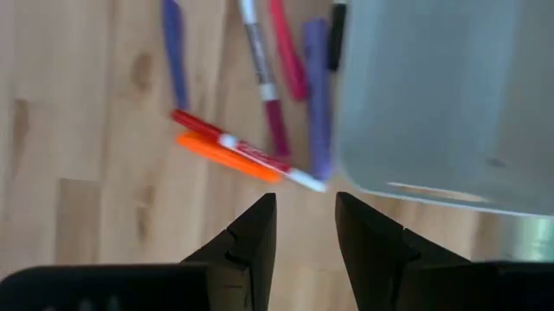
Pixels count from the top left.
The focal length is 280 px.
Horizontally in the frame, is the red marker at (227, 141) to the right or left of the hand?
left
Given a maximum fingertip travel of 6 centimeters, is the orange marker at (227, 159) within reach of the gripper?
no
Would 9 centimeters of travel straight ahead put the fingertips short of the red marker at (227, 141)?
yes
